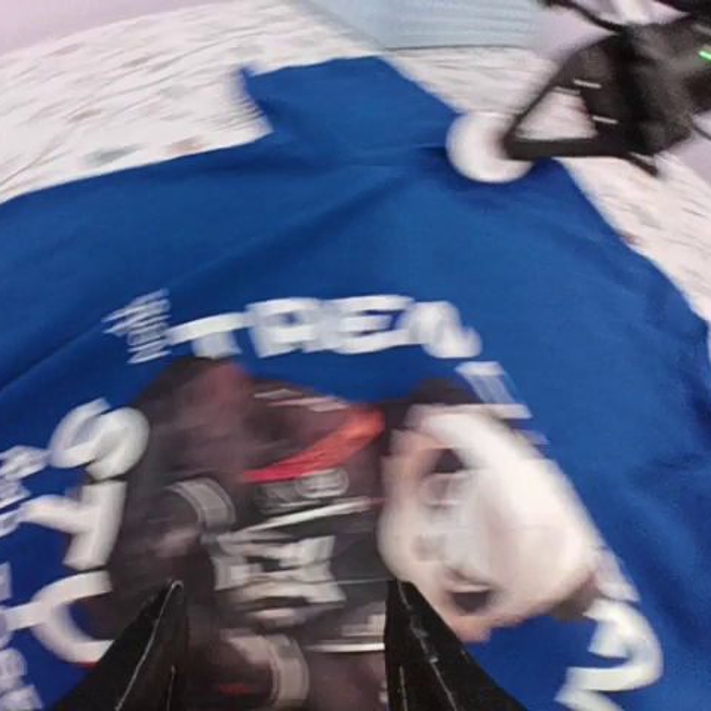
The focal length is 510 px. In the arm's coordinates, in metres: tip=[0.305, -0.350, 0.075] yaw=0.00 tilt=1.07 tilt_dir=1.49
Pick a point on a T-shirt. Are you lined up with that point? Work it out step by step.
T-shirt: at (292, 369)
Where the gripper would land if it went straight down: (260, 625)
Error right in the image ≈ 0.011 m
Error up in the image ≈ 0.096 m
Image right, in the arm's axes = (cos(yaw), sin(yaw)) = (cos(0.00), sin(0.00)) = (1.000, 0.000)
Image up, in the arm's axes = (-sin(yaw), cos(yaw)) = (0.000, 1.000)
Move = error right × image right + error up × image up = 0.011 × (1.000, 0.000) + 0.096 × (0.000, 1.000) = (0.011, 0.096) m
Target = tip + move = (0.305, -0.350) + (0.011, 0.096) = (0.316, -0.254) m
Distance to move = √(0.011² + 0.096²) = 0.097 m
Lined up (within 0.02 m)? 0.097 ≥ 0.02, so no
